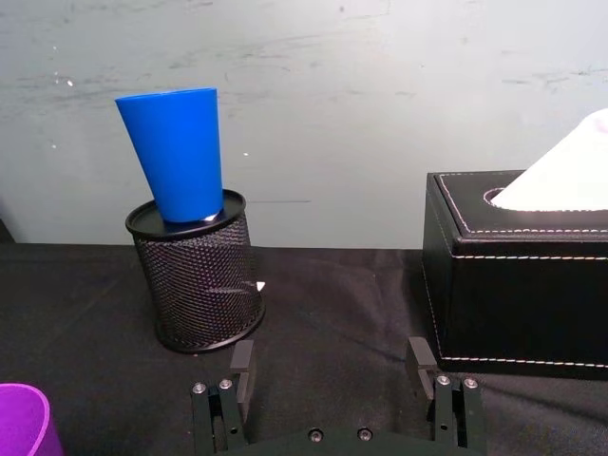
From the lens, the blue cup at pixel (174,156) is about 22.7 centimeters away.
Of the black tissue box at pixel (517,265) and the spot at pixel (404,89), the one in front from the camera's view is the black tissue box at pixel (517,265).
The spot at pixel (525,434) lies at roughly 19.6 centimeters from the camera.
